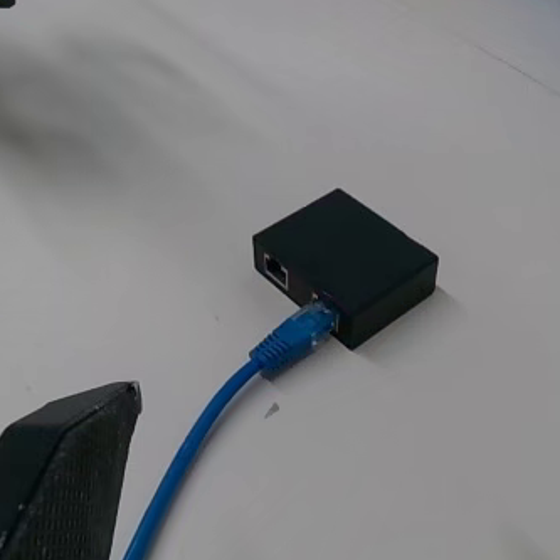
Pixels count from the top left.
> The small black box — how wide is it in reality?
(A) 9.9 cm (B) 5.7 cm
(B)
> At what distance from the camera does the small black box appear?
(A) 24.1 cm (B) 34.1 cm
(A)
